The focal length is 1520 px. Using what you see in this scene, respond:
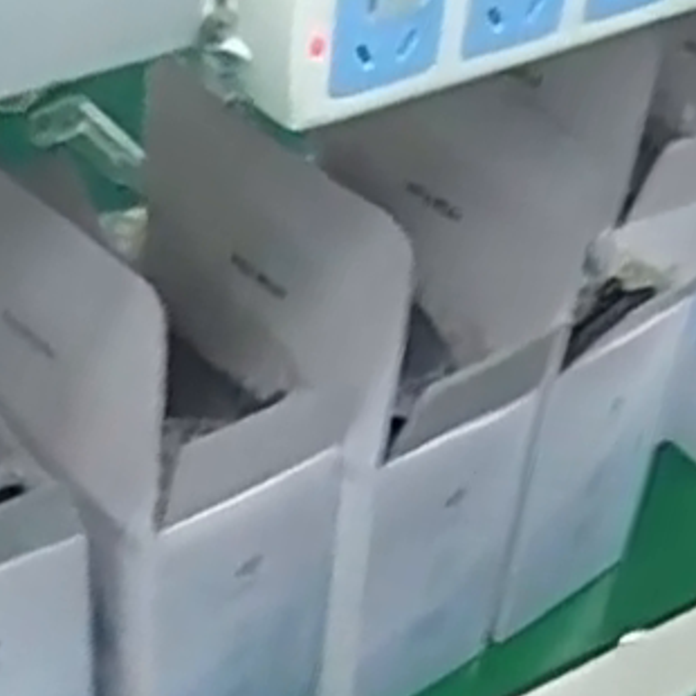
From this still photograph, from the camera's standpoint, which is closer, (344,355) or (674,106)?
(344,355)

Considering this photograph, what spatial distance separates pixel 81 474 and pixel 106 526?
23 millimetres

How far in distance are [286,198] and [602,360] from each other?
183mm

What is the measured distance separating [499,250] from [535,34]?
0.23 m

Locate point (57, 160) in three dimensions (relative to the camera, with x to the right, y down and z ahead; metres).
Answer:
(-0.118, -0.076, 0.615)

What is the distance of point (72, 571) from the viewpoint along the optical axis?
1.895ft

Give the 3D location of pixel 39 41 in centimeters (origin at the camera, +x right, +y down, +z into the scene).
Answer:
(-7.6, -7.6, 37.6)

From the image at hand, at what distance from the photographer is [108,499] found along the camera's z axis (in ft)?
1.87

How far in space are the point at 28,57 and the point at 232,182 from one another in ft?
0.73

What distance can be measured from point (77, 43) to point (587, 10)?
0.15 meters

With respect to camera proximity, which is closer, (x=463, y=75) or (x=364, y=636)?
(x=463, y=75)

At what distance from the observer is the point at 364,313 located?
22.51 inches

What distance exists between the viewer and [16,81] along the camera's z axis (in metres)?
0.38

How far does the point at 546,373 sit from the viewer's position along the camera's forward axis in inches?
25.89

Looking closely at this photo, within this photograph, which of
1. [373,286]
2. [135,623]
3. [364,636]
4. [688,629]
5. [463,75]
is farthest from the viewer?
[688,629]

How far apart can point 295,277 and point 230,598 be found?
0.453 ft

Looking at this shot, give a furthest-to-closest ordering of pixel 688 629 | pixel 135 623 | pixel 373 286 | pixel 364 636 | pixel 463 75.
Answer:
pixel 688 629 → pixel 364 636 → pixel 135 623 → pixel 373 286 → pixel 463 75

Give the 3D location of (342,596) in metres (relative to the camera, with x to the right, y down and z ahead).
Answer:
(-0.003, 0.113, 0.685)

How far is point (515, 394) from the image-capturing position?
0.64 meters

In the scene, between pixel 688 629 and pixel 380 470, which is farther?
pixel 688 629

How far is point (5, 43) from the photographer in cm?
37.1

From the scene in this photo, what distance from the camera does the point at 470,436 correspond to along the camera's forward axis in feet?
2.11

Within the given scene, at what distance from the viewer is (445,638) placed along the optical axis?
29.65 inches
